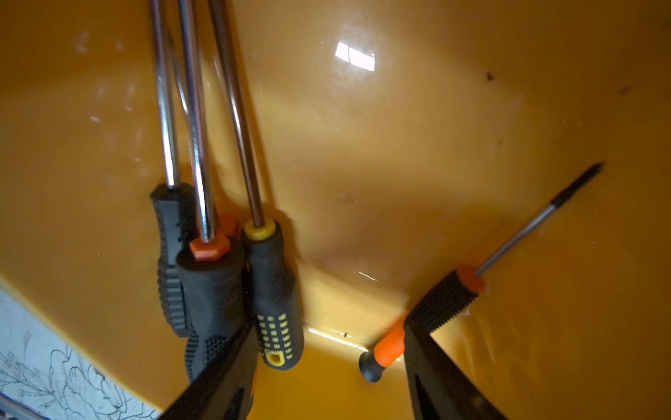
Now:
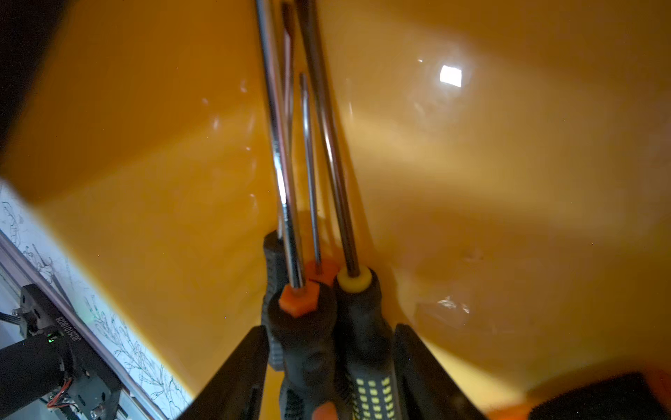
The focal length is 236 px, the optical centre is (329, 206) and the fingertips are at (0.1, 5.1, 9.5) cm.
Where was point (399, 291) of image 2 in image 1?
[298, 237]
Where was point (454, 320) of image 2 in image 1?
[342, 257]
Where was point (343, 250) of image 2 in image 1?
[248, 204]
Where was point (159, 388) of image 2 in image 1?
[49, 398]
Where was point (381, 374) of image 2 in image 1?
[279, 310]
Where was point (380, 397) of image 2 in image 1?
[278, 330]
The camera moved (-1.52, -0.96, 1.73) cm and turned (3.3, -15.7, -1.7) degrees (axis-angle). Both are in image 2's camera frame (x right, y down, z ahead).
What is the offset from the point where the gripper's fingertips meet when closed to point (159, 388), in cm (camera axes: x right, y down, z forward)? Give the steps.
In image 1: (49, 398)
Lens distortion: small
With the camera's turn undone = (49, 398) rotated by (-3.3, 15.7, 1.7) degrees = (157, 367)
Disparity in y = 367 − 388 = -21 px
Pixels from centre = 367 − 206 = 161 px
Depth = (focal length × move down − pixels from centre × move ahead) / disparity = (236 × (-0.96) − 161 × 1.73) / (-21) = (-226.56 − 278.53) / (-21) = -505.09 / (-21) = 24.1 cm
Right of the camera ≈ -17.4 cm
Down from the camera ≈ 17.4 cm
From the fingertips = (right, down, depth) − fingertips = (-17.4, 17.4, 24.1) − (0.1, 5.1, 9.5) = (-17.5, 12.3, 14.6) cm
Between the fingers? no
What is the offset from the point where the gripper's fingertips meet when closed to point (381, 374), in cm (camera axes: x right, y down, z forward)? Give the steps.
In image 1: (279, 310)
Lens distortion: small
With the camera's turn undone = (279, 310) rotated by (-3.3, 15.7, 1.7) degrees = (341, 324)
Disparity in y = 324 − 374 = -50 px
Pixels from centre = 324 − 206 = 118 px
Depth = (focal length × move down − pixels from centre × move ahead) / disparity = (236 × (-0.96) − 118 × 1.73) / (-50) = (-226.56 − 204.14) / (-50) = -430.7 / (-50) = 8.6 cm
Right of the camera ≈ 1.9 cm
Down from the camera ≈ 5.7 cm
From the fingertips = (right, down, depth) − fingertips = (1.9, 5.7, 8.6) − (0.1, 5.1, 9.5) = (1.8, 0.6, -0.9) cm
Between the fingers? yes
